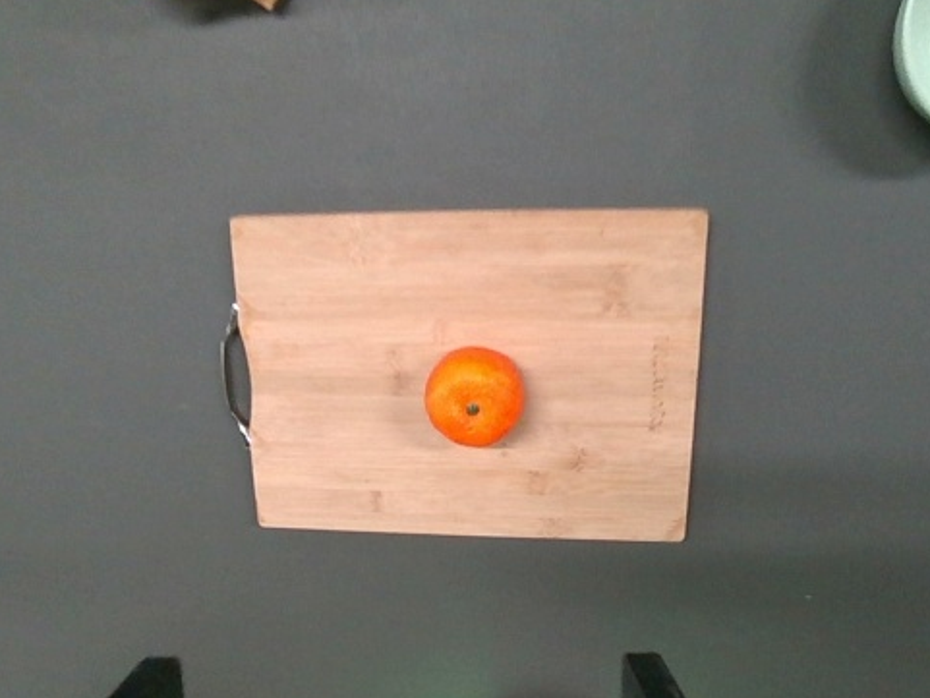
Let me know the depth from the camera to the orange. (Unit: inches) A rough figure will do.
The estimated depth of the orange from the camera is 19in.
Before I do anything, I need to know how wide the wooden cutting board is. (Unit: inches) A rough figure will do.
The wooden cutting board is roughly 13in across.
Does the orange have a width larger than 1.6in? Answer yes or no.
Yes
